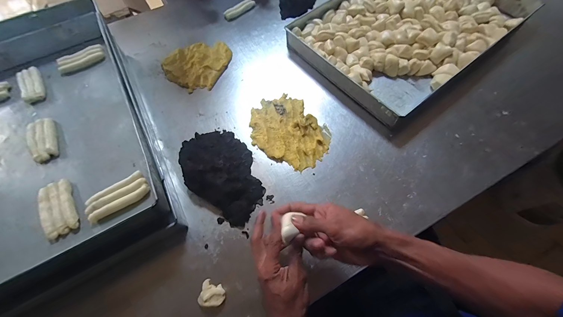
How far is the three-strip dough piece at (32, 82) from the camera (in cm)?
57.6
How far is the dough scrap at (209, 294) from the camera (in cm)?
41.5
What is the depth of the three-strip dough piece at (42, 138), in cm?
50.9
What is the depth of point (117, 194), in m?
0.425
